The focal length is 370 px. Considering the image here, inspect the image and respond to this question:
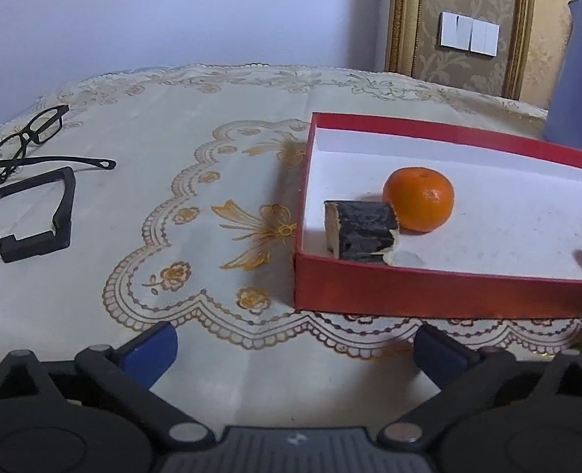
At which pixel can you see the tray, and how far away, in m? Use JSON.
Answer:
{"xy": [479, 289], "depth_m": 0.147}

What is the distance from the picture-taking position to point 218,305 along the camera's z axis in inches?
6.69

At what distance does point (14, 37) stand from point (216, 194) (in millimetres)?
1034

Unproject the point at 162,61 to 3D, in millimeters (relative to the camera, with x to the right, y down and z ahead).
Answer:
(-332, -451, 827)

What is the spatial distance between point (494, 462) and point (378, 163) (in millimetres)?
266

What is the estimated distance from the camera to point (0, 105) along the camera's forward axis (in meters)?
0.819

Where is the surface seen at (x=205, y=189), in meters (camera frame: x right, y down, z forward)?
(-0.061, -0.033, 0.255)

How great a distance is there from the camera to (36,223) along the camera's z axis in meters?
0.221

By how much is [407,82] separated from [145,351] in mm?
593

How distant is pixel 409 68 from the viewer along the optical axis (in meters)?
0.785

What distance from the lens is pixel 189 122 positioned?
36.9cm

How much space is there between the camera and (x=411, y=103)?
0.453 m

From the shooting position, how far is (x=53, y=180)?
0.883 feet

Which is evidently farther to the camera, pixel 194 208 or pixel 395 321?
pixel 194 208

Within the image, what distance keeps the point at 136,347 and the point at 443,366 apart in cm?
10.0

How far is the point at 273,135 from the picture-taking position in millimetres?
336

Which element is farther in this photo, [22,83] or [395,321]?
[22,83]

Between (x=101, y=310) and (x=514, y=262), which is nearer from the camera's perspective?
(x=101, y=310)
